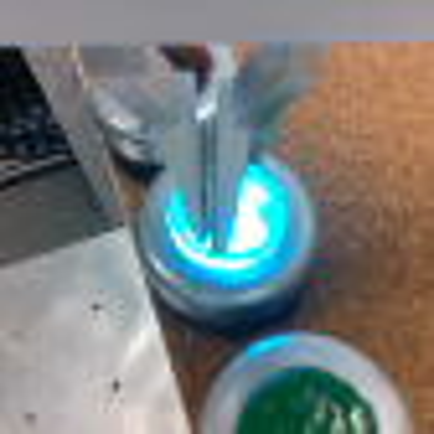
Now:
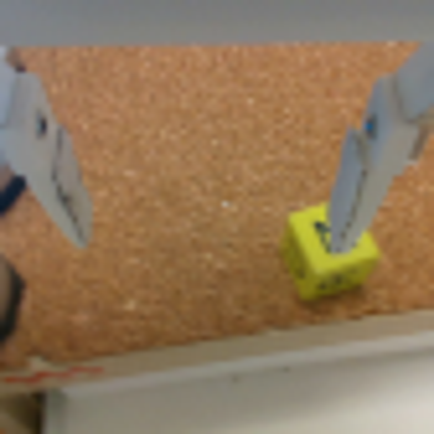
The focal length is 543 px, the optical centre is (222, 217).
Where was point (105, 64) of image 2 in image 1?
[330, 62]
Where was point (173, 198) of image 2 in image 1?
out of view
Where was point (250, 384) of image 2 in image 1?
out of view
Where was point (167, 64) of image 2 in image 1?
[409, 45]
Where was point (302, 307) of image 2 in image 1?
out of view
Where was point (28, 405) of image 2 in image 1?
out of view
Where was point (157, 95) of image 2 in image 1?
[417, 88]
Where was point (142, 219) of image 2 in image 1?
out of view
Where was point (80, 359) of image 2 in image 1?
out of view
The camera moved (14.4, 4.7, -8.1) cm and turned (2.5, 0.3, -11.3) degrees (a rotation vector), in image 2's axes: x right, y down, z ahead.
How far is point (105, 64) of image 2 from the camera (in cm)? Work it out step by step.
Match in image 1: (330, 62)
Lens distortion: small
Corrected for the turn = (330, 62) rotated by (-2.5, -0.3, 11.3) degrees = (352, 111)
Disparity in x = 352 − 105 = 247 px
Pixels from centre = 352 − 222 = 130 px
Depth = (focal length × move right − pixels from centre × move ahead) / disparity = (543 × 14.4 − 130 × (-8.1)) / 247 = (7819.2 − (-1053)) / 247 = 8872.2 / 247 = 35.9 cm
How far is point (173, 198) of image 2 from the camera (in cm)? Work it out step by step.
Match in image 1: out of view, so can't triangulate
Estimated depth ≈ 31.1 cm
